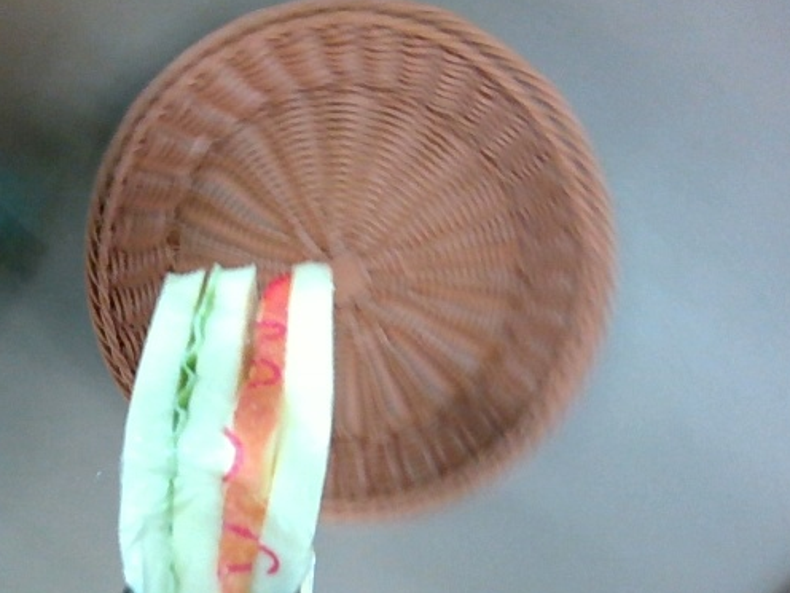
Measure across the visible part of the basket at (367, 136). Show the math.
True size ~ 28.4 cm
Edge pixels: (131, 107), (579, 381)
Apparent size = sqrt((579 - 131)**2 + (381 - 107)**2) = 525 px
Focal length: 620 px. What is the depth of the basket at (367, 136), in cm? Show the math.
Depth = focal length * true size / apparent size = 620 * 28.4 / 525 = 33.5 cm
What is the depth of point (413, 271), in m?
0.378
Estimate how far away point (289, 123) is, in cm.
35.8
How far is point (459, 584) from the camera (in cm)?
45.4
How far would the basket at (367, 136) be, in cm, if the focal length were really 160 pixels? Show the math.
Depth = focal length * true size / apparent size = 160 * 28.4 / 525 = 8.7 cm
